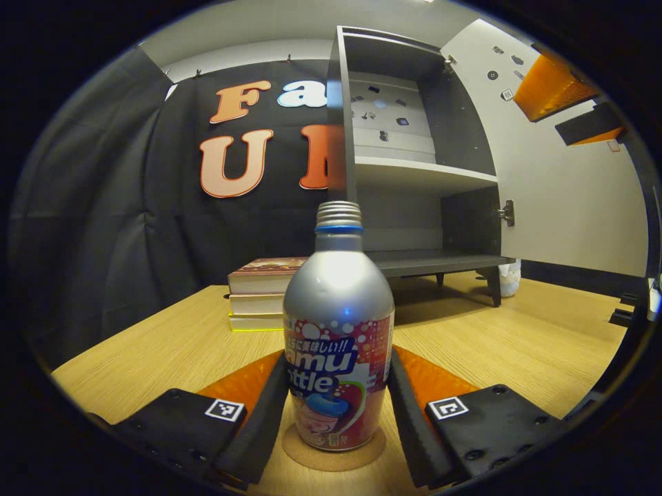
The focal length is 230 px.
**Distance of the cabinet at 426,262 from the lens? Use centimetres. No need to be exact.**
The cabinet at 426,262 is at a depth of 39 cm.

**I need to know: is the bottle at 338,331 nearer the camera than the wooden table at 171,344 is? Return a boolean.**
True

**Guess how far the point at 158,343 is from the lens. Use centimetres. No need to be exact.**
Measured from the camera, the point at 158,343 is 28 cm away.

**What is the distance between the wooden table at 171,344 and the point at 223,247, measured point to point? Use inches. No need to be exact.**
The Euclidean distance from the wooden table at 171,344 to the point at 223,247 measures 23 in.

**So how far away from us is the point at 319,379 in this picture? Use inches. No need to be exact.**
The point at 319,379 has a depth from the camera of 4 in.

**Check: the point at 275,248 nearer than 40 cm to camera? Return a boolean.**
False

